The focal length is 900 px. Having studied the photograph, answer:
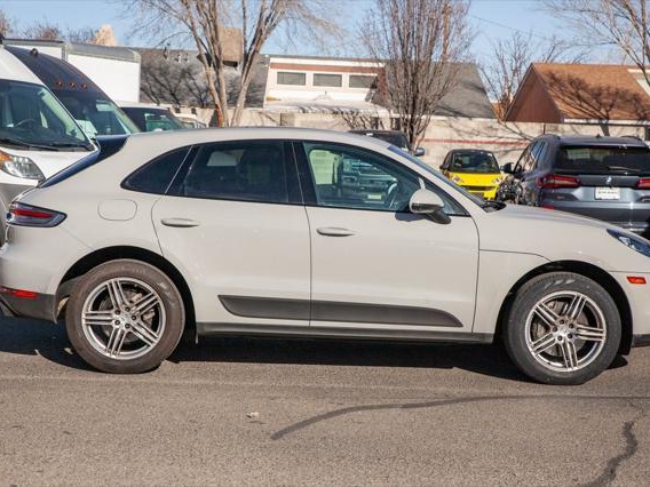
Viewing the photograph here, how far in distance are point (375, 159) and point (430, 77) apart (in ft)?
91.3

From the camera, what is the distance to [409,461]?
4.63 meters

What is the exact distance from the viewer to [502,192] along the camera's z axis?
14823mm

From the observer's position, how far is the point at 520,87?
49612 mm

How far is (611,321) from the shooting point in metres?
6.03

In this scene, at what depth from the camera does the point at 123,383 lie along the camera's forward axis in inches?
234

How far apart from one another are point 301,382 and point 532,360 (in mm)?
1559

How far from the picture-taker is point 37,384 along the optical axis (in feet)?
19.3

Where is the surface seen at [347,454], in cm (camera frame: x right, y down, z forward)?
(12, 110, 472)

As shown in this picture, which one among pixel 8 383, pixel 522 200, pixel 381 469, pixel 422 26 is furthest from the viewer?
pixel 422 26

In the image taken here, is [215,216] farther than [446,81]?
No

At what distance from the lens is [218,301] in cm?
602

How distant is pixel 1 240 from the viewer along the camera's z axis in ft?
31.1

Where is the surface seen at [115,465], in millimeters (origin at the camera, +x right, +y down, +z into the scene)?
(-1041, 1103, 4487)

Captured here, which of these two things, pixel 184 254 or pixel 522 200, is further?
pixel 522 200

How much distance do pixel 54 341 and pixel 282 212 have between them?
2.30 metres

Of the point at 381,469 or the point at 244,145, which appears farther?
the point at 244,145

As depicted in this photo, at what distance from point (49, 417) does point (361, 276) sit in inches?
83.7

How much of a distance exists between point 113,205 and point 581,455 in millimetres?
3350

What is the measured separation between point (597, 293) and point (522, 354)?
0.65m

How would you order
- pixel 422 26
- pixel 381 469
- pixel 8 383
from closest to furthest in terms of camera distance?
pixel 381 469
pixel 8 383
pixel 422 26

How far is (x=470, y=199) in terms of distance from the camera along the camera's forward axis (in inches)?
243

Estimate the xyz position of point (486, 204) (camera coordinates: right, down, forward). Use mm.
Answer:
(1151, -281, 6411)
